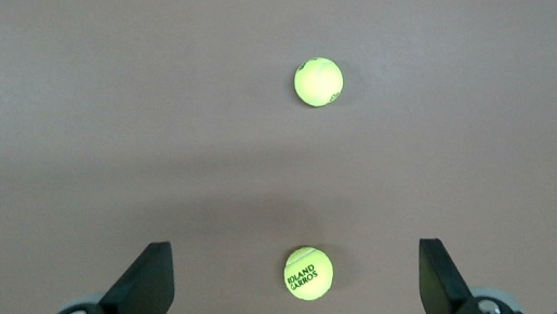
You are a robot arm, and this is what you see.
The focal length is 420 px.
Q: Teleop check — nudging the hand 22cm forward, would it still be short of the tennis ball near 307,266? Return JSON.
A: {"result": true}
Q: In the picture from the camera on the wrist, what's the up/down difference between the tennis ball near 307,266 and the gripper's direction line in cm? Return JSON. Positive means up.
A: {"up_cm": -21.3}
